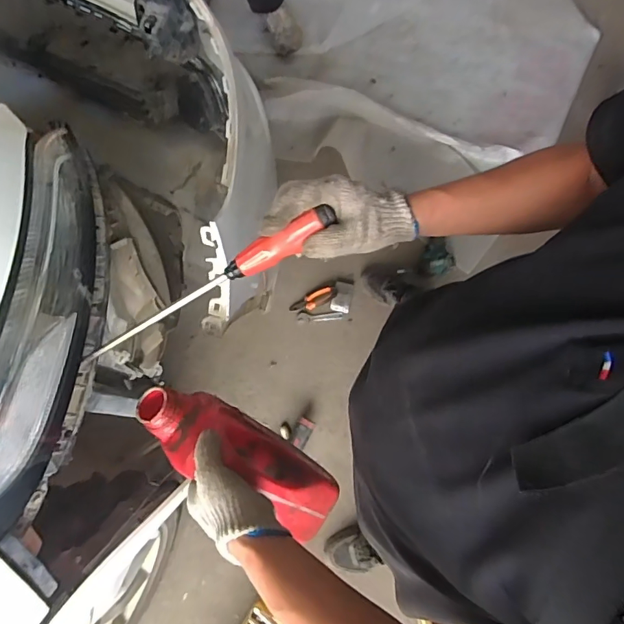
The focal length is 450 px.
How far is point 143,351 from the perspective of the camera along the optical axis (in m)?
0.701

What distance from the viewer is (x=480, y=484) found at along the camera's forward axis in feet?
0.964

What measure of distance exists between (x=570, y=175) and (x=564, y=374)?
0.265 m

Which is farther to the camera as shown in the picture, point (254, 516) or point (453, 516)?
point (254, 516)

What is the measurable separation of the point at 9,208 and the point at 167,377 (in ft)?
2.936

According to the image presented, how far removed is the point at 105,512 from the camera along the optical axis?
0.753 m

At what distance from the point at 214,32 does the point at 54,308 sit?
54.5 centimetres

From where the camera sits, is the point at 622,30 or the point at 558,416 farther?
the point at 622,30

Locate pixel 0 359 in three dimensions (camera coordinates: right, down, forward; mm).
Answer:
(-329, 50, 477)

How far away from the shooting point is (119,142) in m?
1.268

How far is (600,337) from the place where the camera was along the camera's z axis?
0.246m

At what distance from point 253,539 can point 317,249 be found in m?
0.275

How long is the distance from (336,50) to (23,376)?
1574 millimetres

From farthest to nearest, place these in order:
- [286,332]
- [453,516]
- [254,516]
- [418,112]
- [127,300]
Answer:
[418,112], [286,332], [127,300], [254,516], [453,516]

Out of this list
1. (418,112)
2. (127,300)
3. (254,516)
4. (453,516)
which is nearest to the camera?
(453,516)

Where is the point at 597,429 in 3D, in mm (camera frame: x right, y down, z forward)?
(147, 60, 231)

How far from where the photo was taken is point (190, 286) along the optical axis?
1303 millimetres

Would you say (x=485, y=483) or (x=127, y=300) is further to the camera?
(x=127, y=300)

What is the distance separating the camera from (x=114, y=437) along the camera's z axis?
3.045 feet

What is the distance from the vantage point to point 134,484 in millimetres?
853

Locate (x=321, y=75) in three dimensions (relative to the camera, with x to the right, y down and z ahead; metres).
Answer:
(0.034, -0.826, 1.556)

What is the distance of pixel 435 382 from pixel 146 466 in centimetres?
74.8

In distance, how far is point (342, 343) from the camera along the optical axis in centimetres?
137.9
